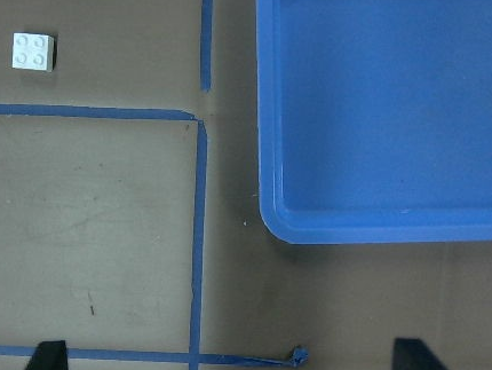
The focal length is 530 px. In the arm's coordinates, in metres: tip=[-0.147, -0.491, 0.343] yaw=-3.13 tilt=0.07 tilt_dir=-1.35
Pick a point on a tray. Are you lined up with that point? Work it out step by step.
Tray: at (274, 107)
Going straight down, the gripper lands at: (213, 198)
Offset right in the picture ≈ 0.055 m
Offset up in the picture ≈ 0.085 m
Picture right, in the arm's axes = (cos(yaw), sin(yaw)) = (cos(-3.13), sin(-3.13)) = (-1.000, -0.012)
Picture up, in the arm's axes = (-sin(yaw), cos(yaw)) = (0.012, -1.000)
Move = offset right × picture right + offset up × picture up = 0.055 × (-1.000, -0.012) + 0.085 × (0.012, -1.000) = (-0.054, -0.086) m
Target = tip + move = (-0.147, -0.491) + (-0.054, -0.086) = (-0.201, -0.577) m
Length of the move = √((-0.054)² + (-0.086)²) = 0.102 m
Lined up (within 0.02 m)? 0.102 ≥ 0.02, so no
